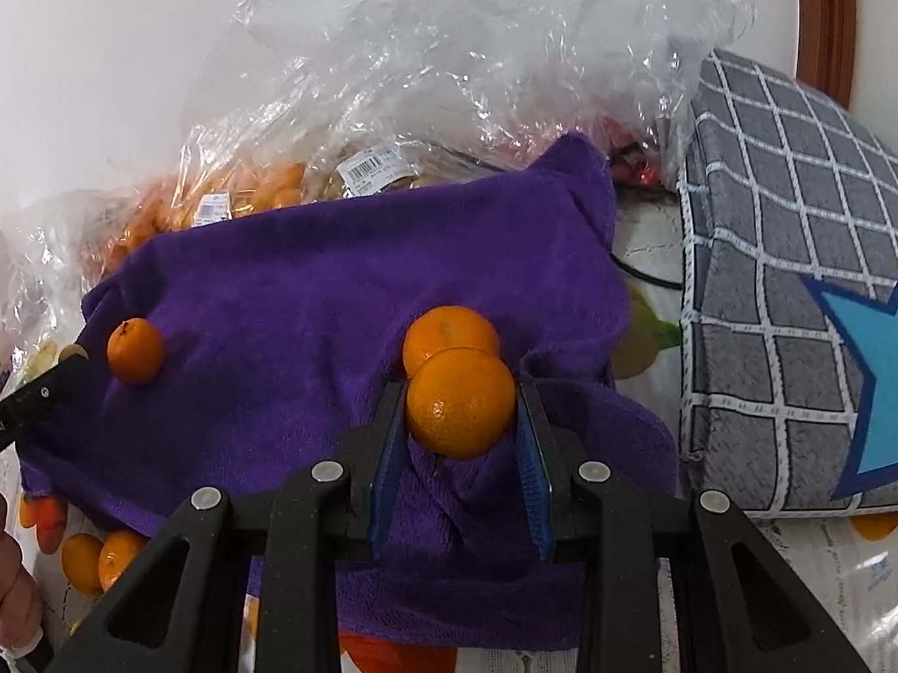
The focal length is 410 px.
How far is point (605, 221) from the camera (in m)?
0.200
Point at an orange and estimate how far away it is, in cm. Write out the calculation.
Pixel: (446, 327)
Endpoints: (402, 348), (492, 325)
Span in the image = √((492 - 402)² + (348 - 325)²) = 93 px
True span ≈ 3.8 cm
Distance from the camera = focal length · true span / span in the image = 410 · 3.8 / 93 = 16.8 cm
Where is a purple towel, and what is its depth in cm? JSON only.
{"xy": [282, 315], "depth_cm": 22.2}
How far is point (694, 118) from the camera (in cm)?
19.2
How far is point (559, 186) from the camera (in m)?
0.214
